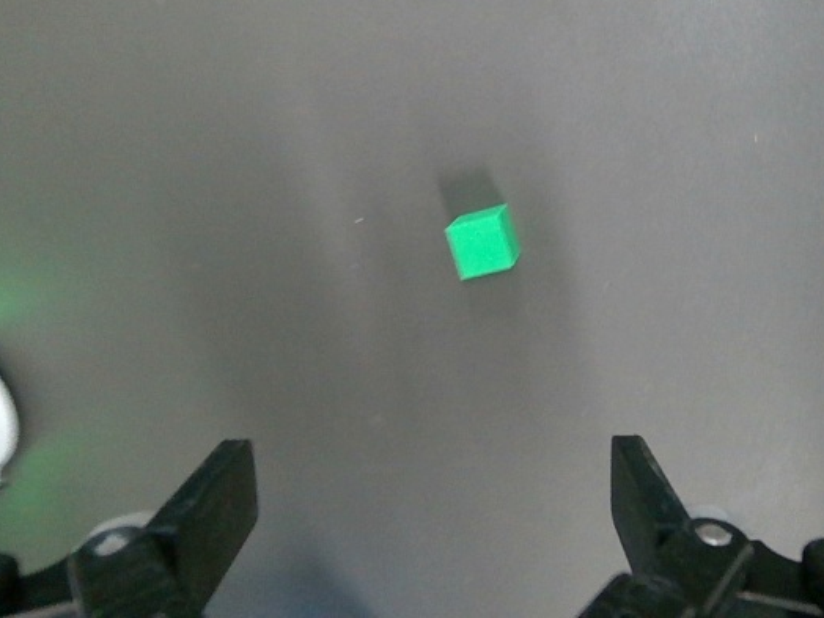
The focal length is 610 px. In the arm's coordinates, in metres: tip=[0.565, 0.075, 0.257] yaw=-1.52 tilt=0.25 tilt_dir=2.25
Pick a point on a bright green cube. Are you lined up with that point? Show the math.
Bright green cube: pixel (480, 236)
Where the gripper would land: (536, 247)
Offset right in the picture ≈ -0.032 m
Offset up in the picture ≈ 0.014 m
Picture right, in the arm's axes = (cos(yaw), sin(yaw)) = (cos(-1.52), sin(-1.52)) = (0.051, -0.999)
Picture up, in the arm's axes = (-sin(yaw), cos(yaw)) = (0.999, 0.051)
Move = offset right × picture right + offset up × picture up = -0.032 × (0.051, -0.999) + 0.014 × (0.999, 0.051) = (0.012, 0.033) m
Target = tip + move = (0.565, 0.075) + (0.012, 0.033) = (0.577, 0.108) m
Distance to move = √(0.012² + 0.033²) = 0.035 m
Lined up (within 0.02 m)? 0.035 ≥ 0.02, so no
